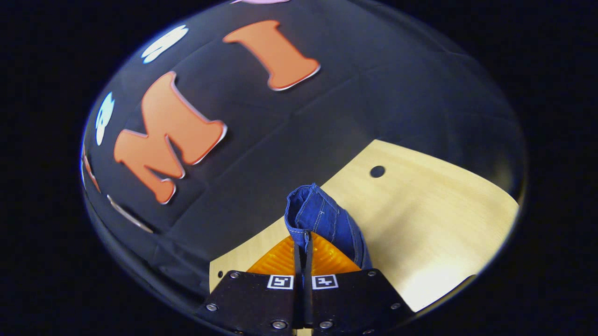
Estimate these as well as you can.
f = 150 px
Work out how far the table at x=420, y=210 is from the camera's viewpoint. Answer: 25.5 centimetres
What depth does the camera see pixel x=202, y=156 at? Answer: 35.4 centimetres
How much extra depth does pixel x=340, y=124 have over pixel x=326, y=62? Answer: 13.5 centimetres
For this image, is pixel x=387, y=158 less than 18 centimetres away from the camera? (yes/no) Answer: no
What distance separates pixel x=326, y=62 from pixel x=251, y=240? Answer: 79.1 centimetres
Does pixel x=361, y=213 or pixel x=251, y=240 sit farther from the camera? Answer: pixel x=251, y=240
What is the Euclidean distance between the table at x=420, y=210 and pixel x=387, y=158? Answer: 24.3 centimetres
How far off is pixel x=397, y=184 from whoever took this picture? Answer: 35.3 centimetres
